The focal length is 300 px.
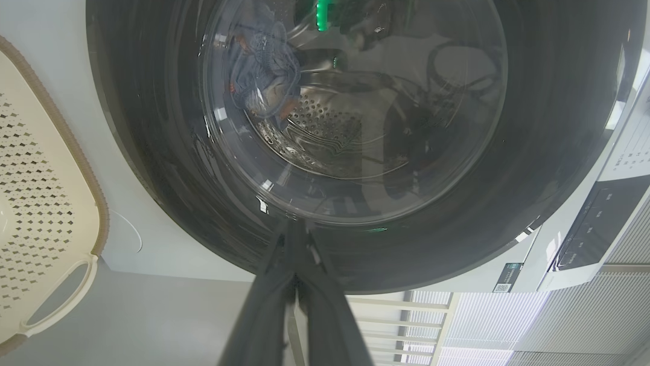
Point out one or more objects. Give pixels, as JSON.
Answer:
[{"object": "clothes", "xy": [258, 77]}]

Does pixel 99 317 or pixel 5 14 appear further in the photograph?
pixel 99 317

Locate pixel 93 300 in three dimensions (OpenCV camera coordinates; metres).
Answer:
(-0.428, 0.218, 0.499)

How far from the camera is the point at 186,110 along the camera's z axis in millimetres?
316

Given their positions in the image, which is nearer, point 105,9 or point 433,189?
point 105,9

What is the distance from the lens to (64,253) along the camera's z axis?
34.0 centimetres

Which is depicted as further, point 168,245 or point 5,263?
point 168,245

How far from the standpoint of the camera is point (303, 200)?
15.66 inches

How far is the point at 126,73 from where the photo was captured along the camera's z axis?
283 millimetres

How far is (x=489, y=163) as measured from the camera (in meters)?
0.33

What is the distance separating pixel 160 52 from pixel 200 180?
0.483 feet

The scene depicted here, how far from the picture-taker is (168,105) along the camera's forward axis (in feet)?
1.00

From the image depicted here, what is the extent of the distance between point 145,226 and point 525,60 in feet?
1.69

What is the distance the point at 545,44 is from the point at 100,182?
0.54 m

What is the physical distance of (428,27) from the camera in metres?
0.31

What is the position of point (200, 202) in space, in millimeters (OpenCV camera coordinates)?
(-159, 25, 367)

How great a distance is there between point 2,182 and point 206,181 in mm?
274

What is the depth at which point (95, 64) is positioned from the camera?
0.910ft
